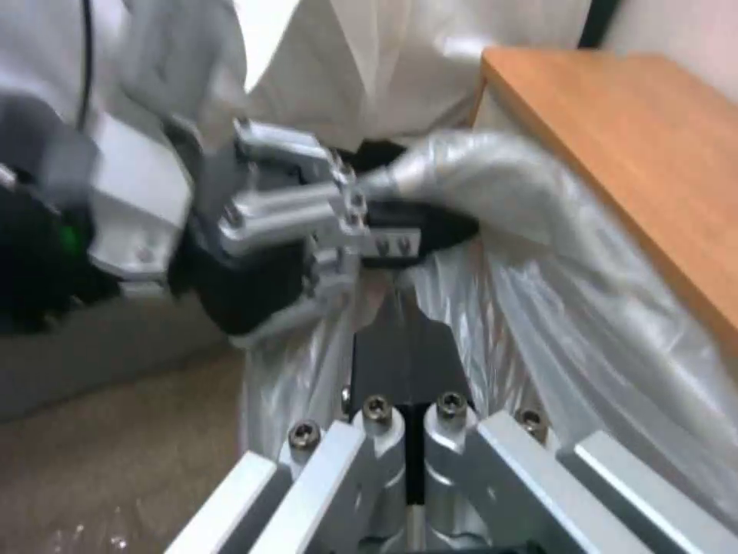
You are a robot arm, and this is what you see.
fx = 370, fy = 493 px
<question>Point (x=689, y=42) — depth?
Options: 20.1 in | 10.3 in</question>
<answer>20.1 in</answer>
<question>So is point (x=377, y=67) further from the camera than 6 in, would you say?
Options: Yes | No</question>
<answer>Yes</answer>
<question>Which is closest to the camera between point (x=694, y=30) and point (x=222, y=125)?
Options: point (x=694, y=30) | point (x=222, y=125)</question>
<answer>point (x=222, y=125)</answer>
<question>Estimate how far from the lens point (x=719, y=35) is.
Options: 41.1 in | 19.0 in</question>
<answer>19.0 in</answer>
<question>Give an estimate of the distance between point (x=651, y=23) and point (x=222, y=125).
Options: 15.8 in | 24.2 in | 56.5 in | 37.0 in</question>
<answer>24.2 in</answer>
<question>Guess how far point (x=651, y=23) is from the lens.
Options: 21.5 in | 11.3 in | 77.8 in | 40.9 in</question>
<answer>21.5 in</answer>
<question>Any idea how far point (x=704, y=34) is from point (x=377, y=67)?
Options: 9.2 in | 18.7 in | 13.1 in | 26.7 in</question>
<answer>18.7 in</answer>
